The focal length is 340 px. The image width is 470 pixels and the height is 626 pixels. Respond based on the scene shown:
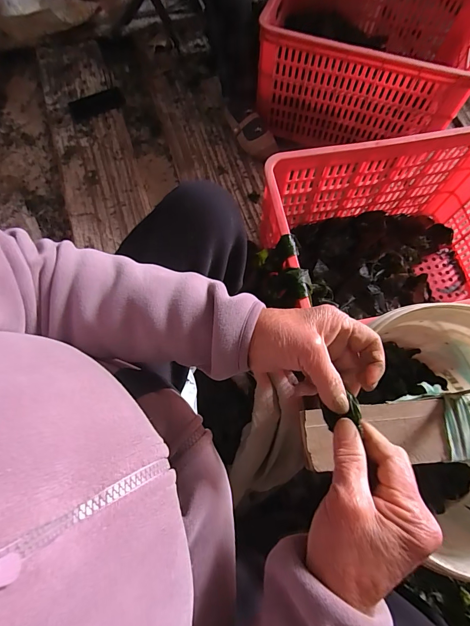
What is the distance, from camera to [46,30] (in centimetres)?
96.9

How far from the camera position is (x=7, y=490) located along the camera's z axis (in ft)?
0.440

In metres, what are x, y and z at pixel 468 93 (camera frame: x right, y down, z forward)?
(0.538, -0.509, 0.748)

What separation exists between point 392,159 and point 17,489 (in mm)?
775

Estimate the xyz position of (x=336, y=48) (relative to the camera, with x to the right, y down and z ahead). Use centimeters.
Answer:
(23.1, -60.5, 73.6)

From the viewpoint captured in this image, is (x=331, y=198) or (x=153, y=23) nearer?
(x=331, y=198)

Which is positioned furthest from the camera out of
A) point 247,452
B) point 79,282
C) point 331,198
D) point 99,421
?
point 331,198

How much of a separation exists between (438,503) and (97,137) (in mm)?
1155

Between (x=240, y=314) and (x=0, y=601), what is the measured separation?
0.189m

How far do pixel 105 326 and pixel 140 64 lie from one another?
117.0 centimetres

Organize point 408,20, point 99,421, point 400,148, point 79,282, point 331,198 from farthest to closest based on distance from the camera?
point 408,20, point 331,198, point 400,148, point 79,282, point 99,421

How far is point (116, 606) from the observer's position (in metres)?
0.155

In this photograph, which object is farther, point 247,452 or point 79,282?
point 247,452

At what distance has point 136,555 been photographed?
17.2 cm

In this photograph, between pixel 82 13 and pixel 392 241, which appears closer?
pixel 392 241

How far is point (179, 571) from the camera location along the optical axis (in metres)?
0.196

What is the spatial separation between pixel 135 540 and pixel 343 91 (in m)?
0.990

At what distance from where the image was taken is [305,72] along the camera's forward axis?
2.607ft

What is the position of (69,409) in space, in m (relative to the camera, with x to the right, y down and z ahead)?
(-0.087, 0.051, 0.186)

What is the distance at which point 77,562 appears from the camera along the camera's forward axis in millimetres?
145

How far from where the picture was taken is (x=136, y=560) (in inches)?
6.77

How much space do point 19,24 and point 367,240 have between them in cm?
117.3

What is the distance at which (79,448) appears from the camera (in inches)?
6.92
